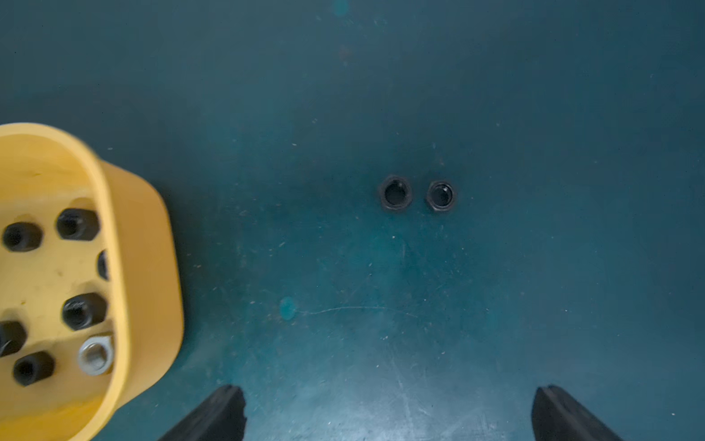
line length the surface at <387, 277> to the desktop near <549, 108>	17.6 centimetres
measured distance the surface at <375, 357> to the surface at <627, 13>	32.4 centimetres
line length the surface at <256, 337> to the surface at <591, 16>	35.1 centimetres
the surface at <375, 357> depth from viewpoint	21.3 centimetres
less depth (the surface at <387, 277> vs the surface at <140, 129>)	the surface at <387, 277>
